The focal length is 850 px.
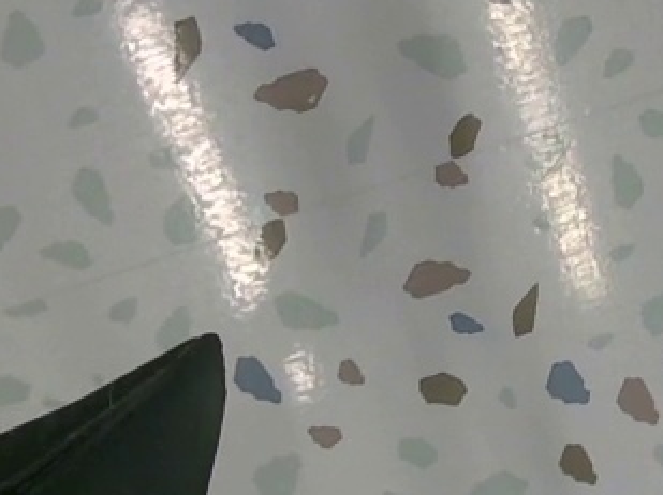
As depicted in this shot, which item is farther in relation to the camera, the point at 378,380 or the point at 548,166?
the point at 378,380

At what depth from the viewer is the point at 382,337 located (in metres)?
0.273

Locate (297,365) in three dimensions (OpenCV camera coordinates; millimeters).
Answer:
(-10, 38, 277)

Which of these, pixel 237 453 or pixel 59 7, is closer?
pixel 59 7

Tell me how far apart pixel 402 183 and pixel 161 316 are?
8.6 centimetres

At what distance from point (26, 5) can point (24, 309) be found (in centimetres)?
9.1

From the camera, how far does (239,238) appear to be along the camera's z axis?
0.870ft

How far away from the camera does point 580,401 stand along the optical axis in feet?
0.915

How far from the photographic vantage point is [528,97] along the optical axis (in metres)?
0.248

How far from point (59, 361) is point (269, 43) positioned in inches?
4.73

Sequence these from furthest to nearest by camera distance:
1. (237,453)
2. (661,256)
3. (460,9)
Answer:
(237,453), (661,256), (460,9)

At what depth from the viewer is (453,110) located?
25.0 cm

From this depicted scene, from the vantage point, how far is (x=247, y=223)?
0.263m

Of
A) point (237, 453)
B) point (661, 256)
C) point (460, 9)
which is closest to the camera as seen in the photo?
point (460, 9)

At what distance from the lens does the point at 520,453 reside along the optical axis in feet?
0.936

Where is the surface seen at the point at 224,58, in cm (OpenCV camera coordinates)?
(-3.0, -5.4, 24.9)

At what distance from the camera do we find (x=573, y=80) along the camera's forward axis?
0.808 feet

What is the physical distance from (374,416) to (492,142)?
0.099m

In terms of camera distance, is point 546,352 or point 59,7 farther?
point 546,352

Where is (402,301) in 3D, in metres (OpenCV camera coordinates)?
(0.023, 0.017, 0.270)

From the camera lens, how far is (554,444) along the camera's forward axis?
284 millimetres

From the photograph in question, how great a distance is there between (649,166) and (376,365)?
10.8 cm

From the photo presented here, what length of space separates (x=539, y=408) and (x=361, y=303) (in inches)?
2.82
